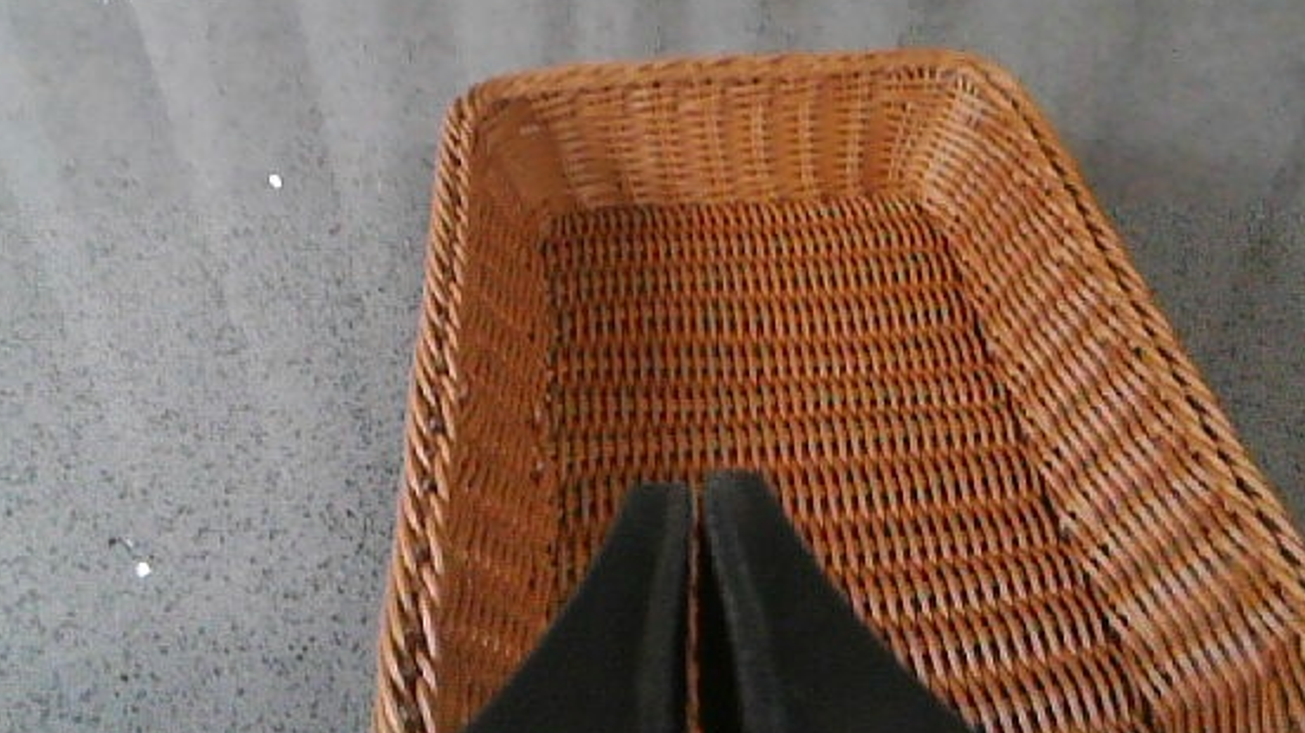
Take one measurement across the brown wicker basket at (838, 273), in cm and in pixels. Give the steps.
Real span ≈ 24.4 cm
Edges: (410, 407), (1250, 464)
Apparent span = √((1250 - 410)² + (464 - 407)²) = 842 px
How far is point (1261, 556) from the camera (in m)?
0.313
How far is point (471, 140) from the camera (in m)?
0.454
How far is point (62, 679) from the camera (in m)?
0.346
